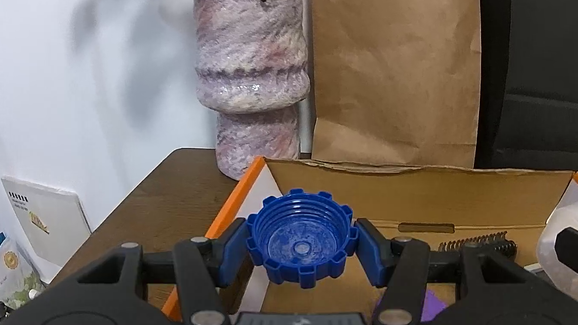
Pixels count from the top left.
When a scanner sweeps this picture from top to bottom, does it reach the blue ridged screw cap at x=300, y=238 earlier than the mottled pink vase at x=251, y=66?

no

If a hand at the photo's centre retreats from the open cardboard box at x=412, y=199, does it go left or right?

left

Where should a robot be, left or right of the open cardboard box at x=412, y=199, to push it away from the side edge of the picture it's nearest?

right

To put the brown paper bag at x=395, y=62 at the image centre by sliding the object itself, should it move left or right?

left

